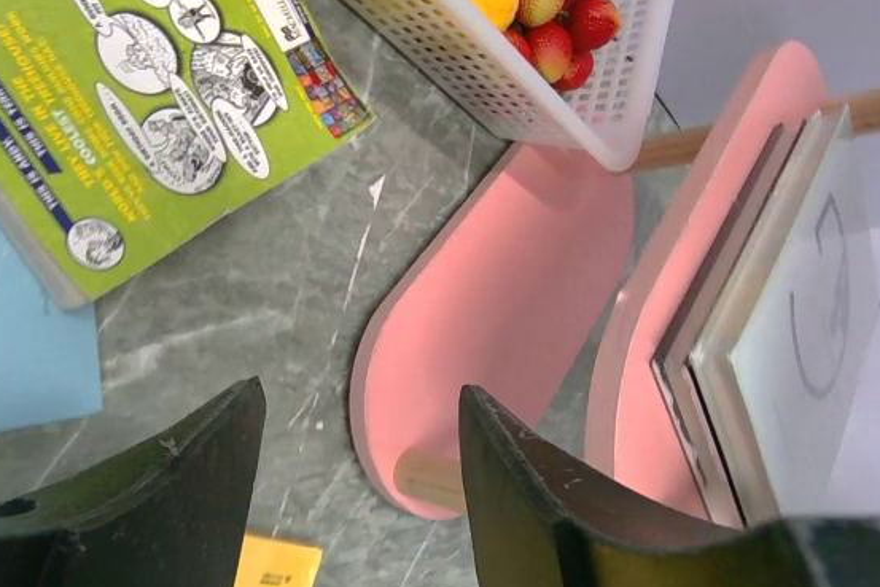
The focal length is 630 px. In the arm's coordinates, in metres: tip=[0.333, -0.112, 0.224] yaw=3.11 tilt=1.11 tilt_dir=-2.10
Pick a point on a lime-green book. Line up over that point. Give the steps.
Lime-green book: at (121, 89)
Going straight down, the gripper lands at: (87, 362)
Error right in the picture ~ 0.002 m
Error up in the picture ~ 0.122 m
Picture right, in the arm's axes = (cos(yaw), sin(yaw)) = (cos(3.11), sin(3.11)) = (-1.000, 0.032)
Picture up, in the arm's axes = (-sin(yaw), cos(yaw)) = (-0.032, -1.000)
Move = error right * picture right + error up * picture up = 0.002 * (-1.000, 0.032) + 0.122 * (-0.032, -1.000) = (-0.006, -0.122) m
New position = tip + move = (0.333, -0.112) + (-0.006, -0.122) = (0.327, -0.234) m
Distance to move = sqrt((-0.006)**2 + (-0.122)**2) = 0.122 m
Already lined up (within 0.02 m)? 0.122 >= 0.02, so no
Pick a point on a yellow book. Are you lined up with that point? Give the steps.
Yellow book: at (277, 571)
Going straight down, the gripper lands at: (87, 362)
Error right in the picture ~ 0.108 m
Error up in the picture ~ -0.125 m
Picture right, in the arm's axes = (cos(yaw), sin(yaw)) = (cos(3.11), sin(3.11)) = (-1.000, 0.032)
Picture up, in the arm's axes = (-sin(yaw), cos(yaw)) = (-0.032, -1.000)
Move = error right * picture right + error up * picture up = 0.108 * (-1.000, 0.032) + (-0.125) * (-0.032, -1.000) = (-0.104, 0.128) m
New position = tip + move = (0.333, -0.112) + (-0.104, 0.128) = (0.229, 0.016) m
Distance to move = sqrt((-0.104)**2 + 0.128**2) = 0.165 m
Lined up (within 0.02 m)? 0.165 >= 0.02, so no
